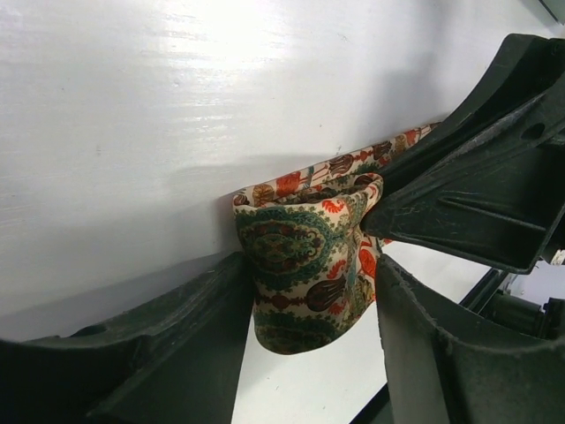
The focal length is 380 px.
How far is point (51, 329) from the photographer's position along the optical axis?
4.27 inches

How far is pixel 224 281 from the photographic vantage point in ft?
0.368

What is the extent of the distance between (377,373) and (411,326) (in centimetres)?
22.3

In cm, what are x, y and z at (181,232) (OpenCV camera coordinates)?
(-3.3, 0.7, 13.1)

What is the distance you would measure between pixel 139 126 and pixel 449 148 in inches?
5.56

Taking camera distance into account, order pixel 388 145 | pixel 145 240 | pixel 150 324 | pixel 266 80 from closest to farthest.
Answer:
pixel 150 324, pixel 145 240, pixel 266 80, pixel 388 145

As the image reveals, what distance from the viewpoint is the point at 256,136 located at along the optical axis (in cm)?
14.5

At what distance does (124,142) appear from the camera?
0.112 m

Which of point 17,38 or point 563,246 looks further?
point 563,246

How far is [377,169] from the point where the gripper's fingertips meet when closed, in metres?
0.069

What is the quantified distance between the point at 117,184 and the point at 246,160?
4.7 centimetres

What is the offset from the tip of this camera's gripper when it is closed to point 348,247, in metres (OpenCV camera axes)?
(0.012, -0.005, -0.013)

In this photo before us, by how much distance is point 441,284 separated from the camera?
347mm

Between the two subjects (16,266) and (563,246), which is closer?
(16,266)

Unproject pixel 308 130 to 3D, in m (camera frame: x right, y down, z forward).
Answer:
(0.012, -0.035, 0.165)

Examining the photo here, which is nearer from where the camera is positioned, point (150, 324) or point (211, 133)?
point (150, 324)

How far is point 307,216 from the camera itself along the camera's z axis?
12.1 centimetres

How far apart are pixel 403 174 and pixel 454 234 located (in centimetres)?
3.8

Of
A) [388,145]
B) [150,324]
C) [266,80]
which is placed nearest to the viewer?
[150,324]

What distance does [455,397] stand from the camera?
5.2cm

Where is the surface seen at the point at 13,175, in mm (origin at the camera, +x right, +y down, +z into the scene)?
(-62, -9, 95)

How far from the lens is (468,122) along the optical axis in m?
0.179

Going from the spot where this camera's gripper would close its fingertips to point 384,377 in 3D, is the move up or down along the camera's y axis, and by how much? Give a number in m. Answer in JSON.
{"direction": "down", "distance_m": 0.110}

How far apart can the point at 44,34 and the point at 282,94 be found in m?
0.079

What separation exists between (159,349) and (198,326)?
1.9 cm

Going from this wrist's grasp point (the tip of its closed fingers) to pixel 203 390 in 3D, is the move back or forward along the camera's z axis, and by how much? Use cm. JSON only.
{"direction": "back", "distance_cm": 5.6}

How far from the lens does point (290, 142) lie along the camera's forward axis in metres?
0.159
